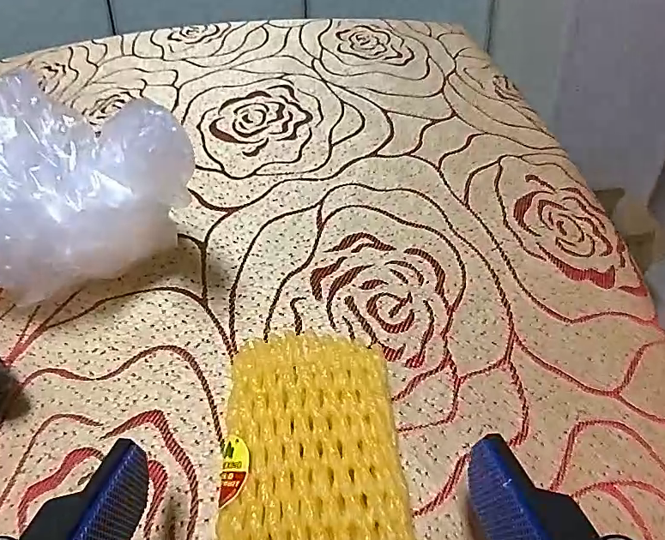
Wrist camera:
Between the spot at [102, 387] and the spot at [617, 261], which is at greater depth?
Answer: The spot at [617, 261]
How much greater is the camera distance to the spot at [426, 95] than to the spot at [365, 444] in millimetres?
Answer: 175 mm
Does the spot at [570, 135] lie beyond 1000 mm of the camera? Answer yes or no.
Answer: No
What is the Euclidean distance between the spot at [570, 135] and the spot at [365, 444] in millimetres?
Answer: 899 mm
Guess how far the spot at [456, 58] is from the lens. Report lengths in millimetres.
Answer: 350 mm
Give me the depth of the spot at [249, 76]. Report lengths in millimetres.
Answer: 320 mm
